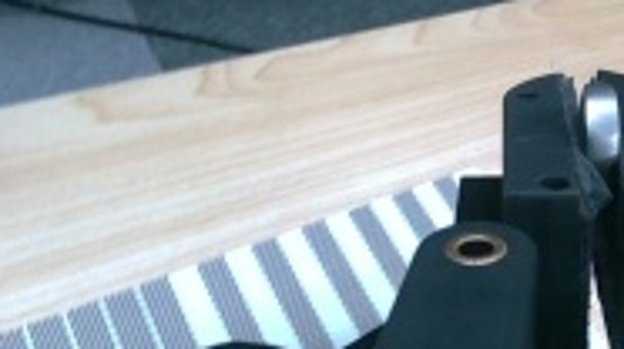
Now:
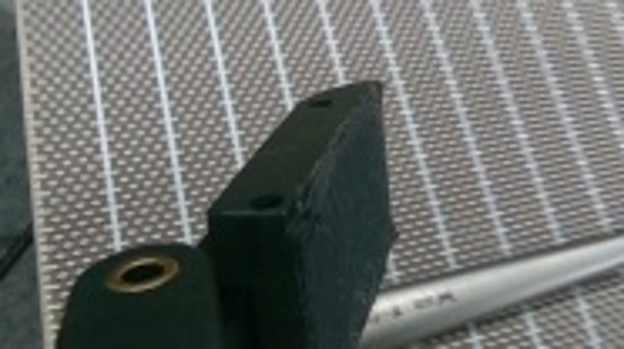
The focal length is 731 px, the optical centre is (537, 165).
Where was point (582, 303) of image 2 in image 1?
out of view
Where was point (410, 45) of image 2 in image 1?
out of view
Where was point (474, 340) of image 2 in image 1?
out of view
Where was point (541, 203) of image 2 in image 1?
out of view
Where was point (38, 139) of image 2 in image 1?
out of view
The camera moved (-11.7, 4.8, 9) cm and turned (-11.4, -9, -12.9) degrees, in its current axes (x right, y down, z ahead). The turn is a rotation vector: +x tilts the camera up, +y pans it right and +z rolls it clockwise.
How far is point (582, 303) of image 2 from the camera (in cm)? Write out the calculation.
In image 1: out of view, so can't triangulate
Depth by eye ≈ 16.5 cm
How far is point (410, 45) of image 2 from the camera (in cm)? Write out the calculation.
In image 1: out of view, so can't triangulate
Depth by eye ≈ 18.1 cm
